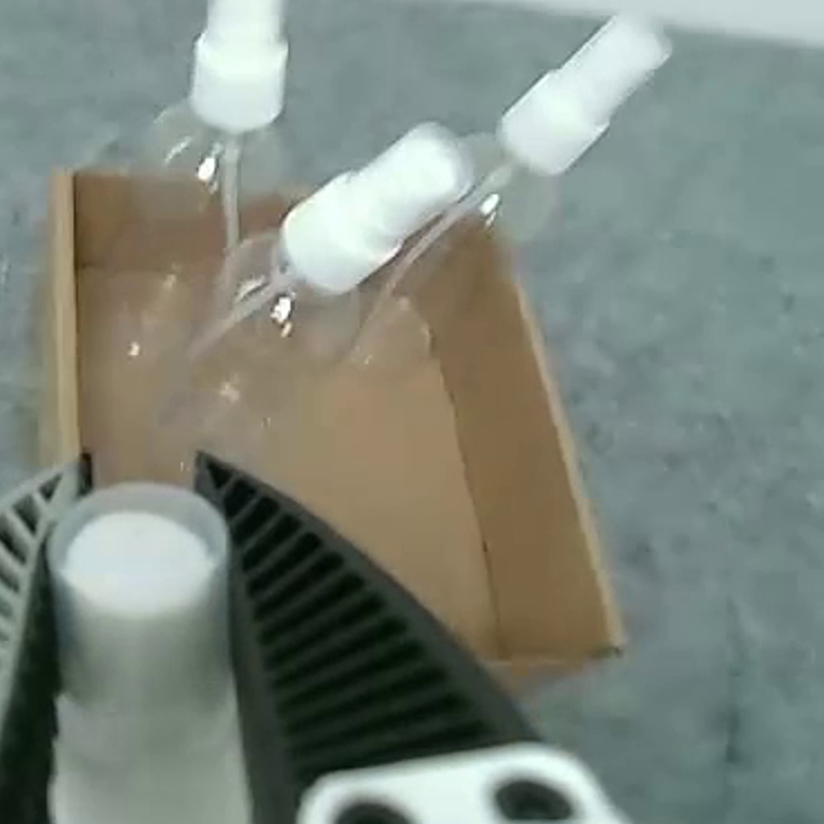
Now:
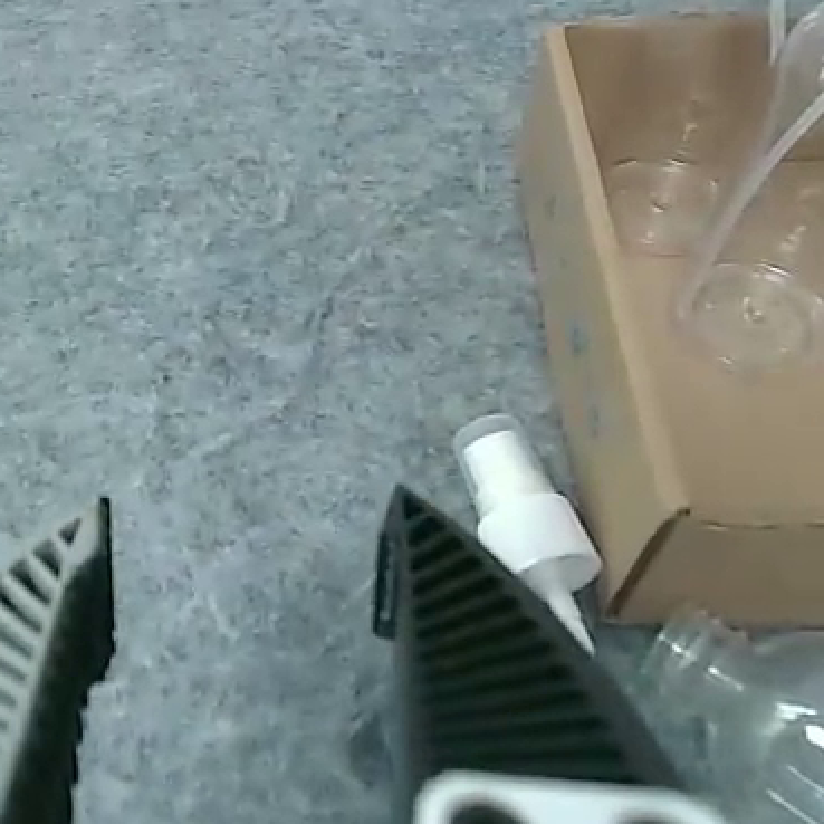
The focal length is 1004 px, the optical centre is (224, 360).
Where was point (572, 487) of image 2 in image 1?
hidden
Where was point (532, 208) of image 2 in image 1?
[40, 320]
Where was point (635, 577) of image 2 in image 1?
hidden
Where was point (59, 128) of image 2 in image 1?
out of view
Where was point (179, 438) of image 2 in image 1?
out of view
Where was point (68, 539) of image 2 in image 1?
on the gripper
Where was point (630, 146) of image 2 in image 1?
[132, 264]
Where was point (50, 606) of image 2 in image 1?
on the gripper
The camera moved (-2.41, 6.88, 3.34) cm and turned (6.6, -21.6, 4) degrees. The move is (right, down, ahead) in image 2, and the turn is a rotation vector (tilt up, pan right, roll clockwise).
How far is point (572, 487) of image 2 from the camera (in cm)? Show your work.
Match in image 1: hidden, so can't triangulate
Depth by eye ≈ 24.8 cm
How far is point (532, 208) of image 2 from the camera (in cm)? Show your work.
Match in image 1: (40, 320)
Lens distortion: small
With the camera's turn undone = (40, 320) rotated by (-6.6, 21.6, -4) degrees = (425, 437)
Disparity in y = 437 − 208 = 229 px
Pixels from centre = 437 − 360 = 77 px
Depth = (focal length × move down − pixels from centre × move ahead) / disparity = (1004 × 6.88 − 77 × 3.34) / 229 = (6907.52 − 257.18) / 229 = 6650.34 / 229 = 29.0 cm
